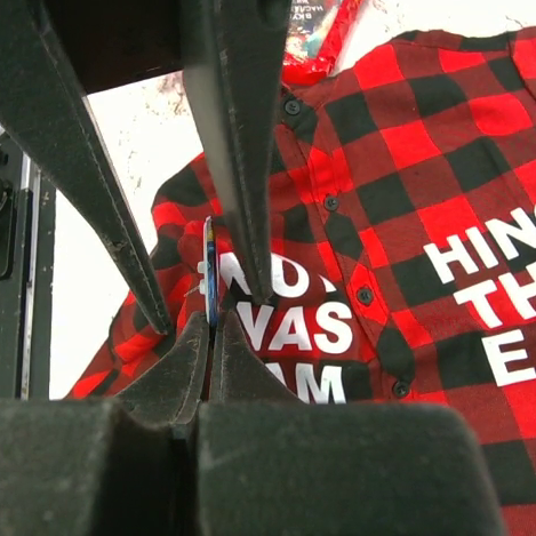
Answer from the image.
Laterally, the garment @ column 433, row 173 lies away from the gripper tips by 6.6 inches right.
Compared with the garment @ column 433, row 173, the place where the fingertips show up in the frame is lower.
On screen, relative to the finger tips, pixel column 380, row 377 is lower.
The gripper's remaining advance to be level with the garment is 8.1 inches.
